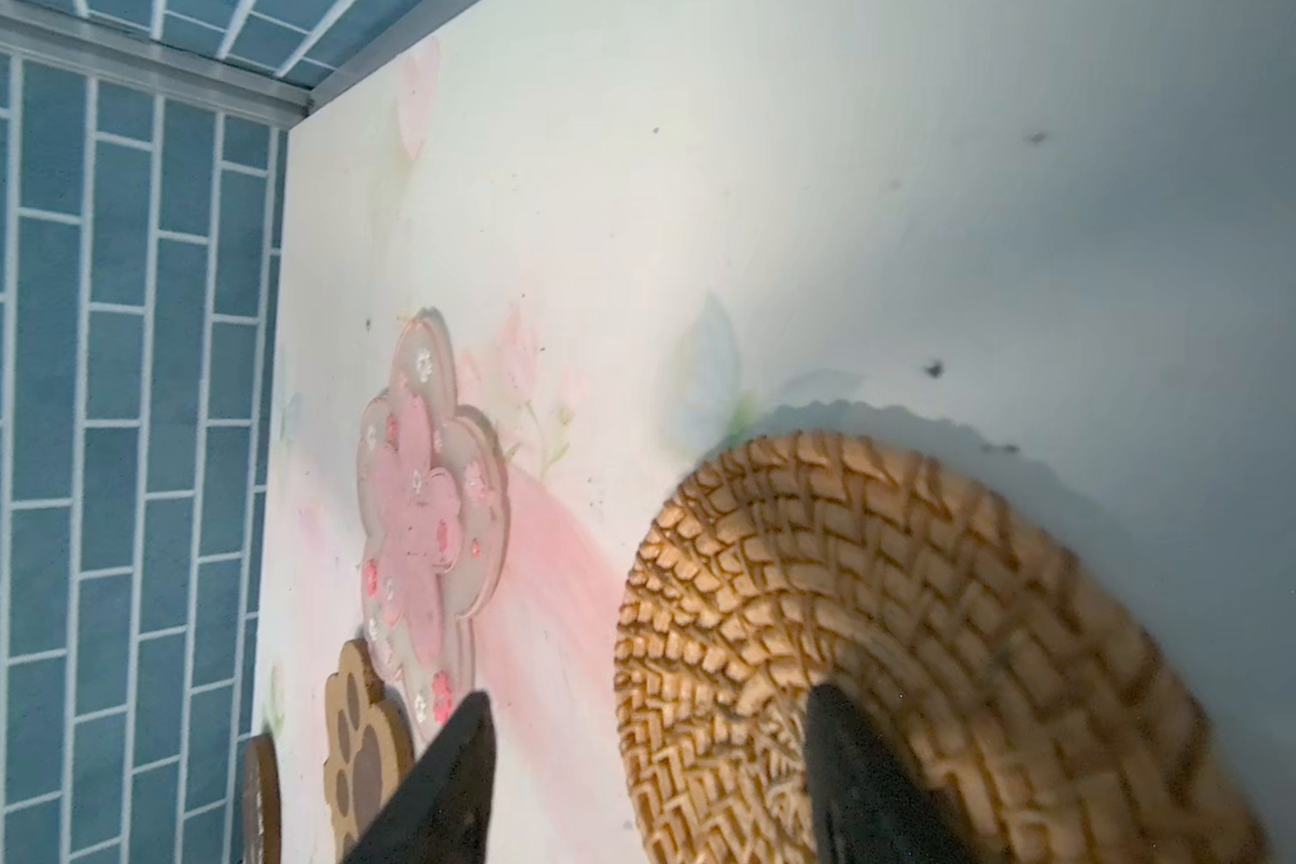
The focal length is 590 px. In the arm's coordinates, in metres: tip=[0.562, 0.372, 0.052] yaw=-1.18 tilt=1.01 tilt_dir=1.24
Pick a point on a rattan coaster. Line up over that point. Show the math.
Rattan coaster: at (825, 559)
Going straight down, the gripper lands at: (741, 681)
Offset right in the image ≈ 0.019 m
Offset up in the image ≈ 0.022 m
Image right, in the arm's axes = (cos(yaw), sin(yaw)) = (cos(-1.18), sin(-1.18)) = (0.381, -0.925)
Image up, in the arm's axes = (-sin(yaw), cos(yaw)) = (0.925, 0.381)
Move = offset right · image right + offset up · image up = 0.019 · (0.381, -0.925) + 0.022 · (0.925, 0.381) = (0.028, -0.009) m
New position = tip + move = (0.562, 0.372) + (0.028, -0.009) = (0.590, 0.363) m
Length of the move = √(0.028² + (-0.009)²) = 0.029 m
Already lined up (within 0.02 m)? 0.029 ≥ 0.02, so no
